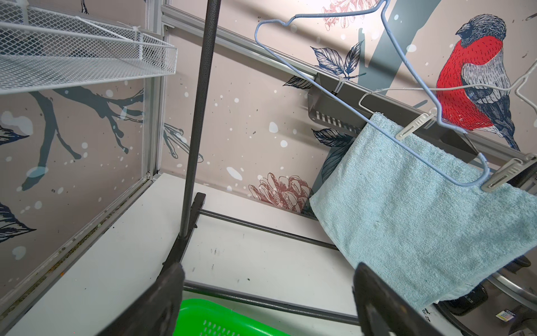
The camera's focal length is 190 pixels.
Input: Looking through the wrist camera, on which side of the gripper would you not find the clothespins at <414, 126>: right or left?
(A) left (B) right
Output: A
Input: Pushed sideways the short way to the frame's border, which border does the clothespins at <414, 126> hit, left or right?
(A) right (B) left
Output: A
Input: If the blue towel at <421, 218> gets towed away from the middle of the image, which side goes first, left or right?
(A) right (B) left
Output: A
